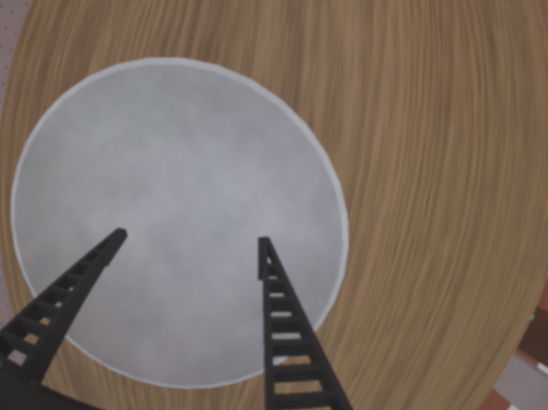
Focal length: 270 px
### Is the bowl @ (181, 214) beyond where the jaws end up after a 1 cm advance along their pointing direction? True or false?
true

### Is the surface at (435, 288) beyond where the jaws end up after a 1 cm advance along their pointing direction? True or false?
true

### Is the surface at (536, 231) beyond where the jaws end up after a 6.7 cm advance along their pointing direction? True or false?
false

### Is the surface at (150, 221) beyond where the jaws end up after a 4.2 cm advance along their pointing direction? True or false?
false

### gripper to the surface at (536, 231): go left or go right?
right

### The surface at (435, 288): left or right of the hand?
right

